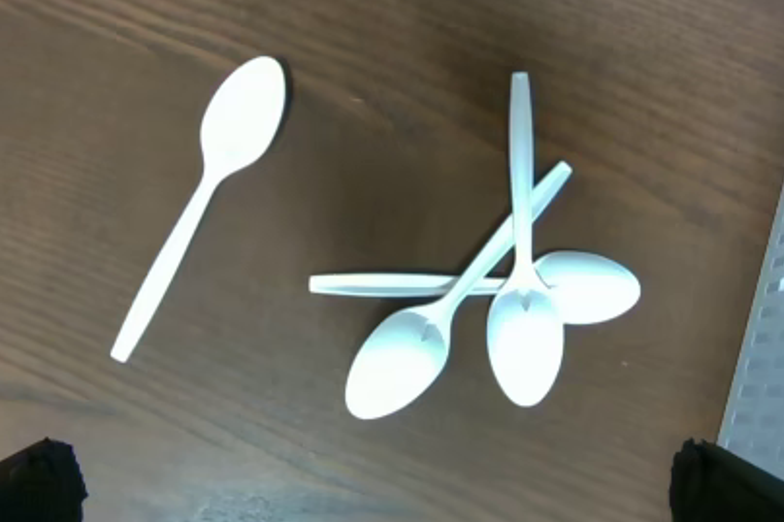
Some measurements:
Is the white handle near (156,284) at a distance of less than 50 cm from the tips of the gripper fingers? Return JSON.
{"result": true}
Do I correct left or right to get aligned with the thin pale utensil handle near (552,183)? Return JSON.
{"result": "right"}
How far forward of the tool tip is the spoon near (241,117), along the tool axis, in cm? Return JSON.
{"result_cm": 24.9}
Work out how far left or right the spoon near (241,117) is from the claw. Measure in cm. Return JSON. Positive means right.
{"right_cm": -6.5}
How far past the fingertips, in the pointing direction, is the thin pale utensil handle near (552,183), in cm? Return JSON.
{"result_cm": 24.2}
